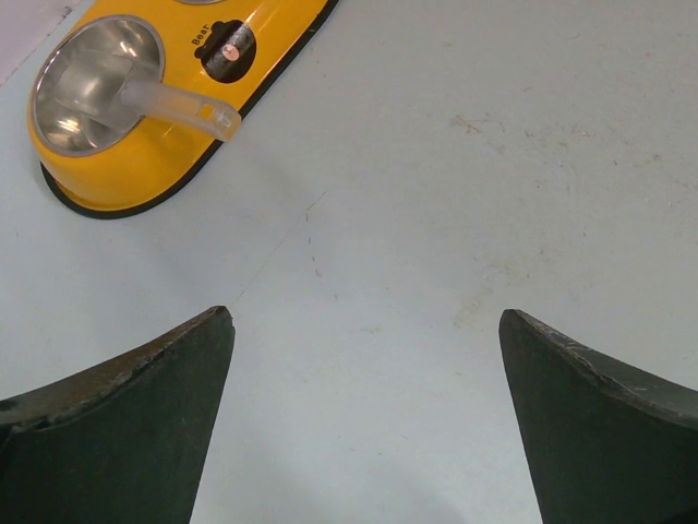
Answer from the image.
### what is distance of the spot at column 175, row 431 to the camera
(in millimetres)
109 mm

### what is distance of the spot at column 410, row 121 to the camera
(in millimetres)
368 mm

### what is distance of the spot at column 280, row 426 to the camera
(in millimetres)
336 mm

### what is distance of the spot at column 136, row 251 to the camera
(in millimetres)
414 mm

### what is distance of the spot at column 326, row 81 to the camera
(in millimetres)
402 mm

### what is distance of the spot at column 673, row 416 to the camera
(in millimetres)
65 mm

